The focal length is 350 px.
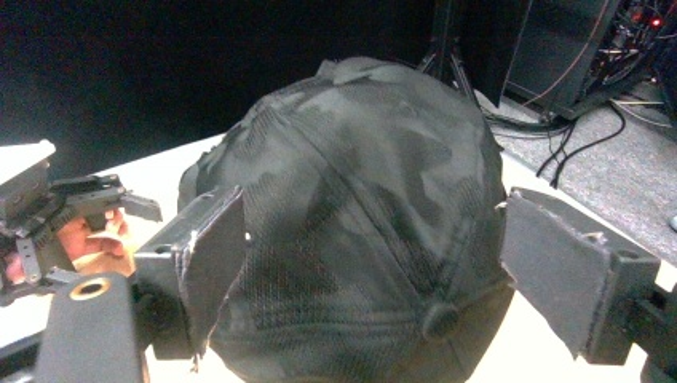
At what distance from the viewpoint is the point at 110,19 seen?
2.701 ft

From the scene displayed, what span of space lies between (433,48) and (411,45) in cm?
10.4

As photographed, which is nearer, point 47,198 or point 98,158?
point 47,198

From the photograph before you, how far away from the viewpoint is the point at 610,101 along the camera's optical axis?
5.294ft

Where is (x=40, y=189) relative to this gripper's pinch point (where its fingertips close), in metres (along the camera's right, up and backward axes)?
(-0.277, 0.008, -0.198)

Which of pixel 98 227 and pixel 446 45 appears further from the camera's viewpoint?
pixel 446 45

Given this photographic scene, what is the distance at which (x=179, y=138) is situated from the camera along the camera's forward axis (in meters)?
1.111

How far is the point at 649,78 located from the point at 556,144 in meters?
0.718

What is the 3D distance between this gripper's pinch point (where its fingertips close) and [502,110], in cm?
168.0

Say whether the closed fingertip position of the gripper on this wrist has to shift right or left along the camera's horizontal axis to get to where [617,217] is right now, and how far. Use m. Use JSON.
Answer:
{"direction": "right", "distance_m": 0.925}

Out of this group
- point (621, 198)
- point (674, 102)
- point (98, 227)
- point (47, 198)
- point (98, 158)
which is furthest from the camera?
point (674, 102)

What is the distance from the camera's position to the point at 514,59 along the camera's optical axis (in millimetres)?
1481

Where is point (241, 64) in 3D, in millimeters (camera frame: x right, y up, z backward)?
(-296, 391, -1070)

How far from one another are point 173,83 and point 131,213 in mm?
780

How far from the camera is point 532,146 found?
142.9cm

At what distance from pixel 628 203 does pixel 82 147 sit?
173.7 cm

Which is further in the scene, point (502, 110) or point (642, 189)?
point (502, 110)

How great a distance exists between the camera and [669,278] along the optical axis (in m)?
0.348

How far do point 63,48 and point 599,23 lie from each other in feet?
5.152

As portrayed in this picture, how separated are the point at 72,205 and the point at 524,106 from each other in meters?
1.703

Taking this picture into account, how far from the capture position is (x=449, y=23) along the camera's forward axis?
4.345ft

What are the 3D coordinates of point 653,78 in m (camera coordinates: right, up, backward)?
(1.502, 0.533, -1.641)

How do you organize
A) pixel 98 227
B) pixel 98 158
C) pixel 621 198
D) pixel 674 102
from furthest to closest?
pixel 674 102 > pixel 621 198 > pixel 98 158 > pixel 98 227

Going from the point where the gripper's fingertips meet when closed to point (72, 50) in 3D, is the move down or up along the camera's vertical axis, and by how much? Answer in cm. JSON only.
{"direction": "up", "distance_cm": 34.1}

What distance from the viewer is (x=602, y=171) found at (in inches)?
51.52

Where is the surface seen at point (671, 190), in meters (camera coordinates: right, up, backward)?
(1.177, 0.001, -1.218)

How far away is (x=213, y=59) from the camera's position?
101.6 cm
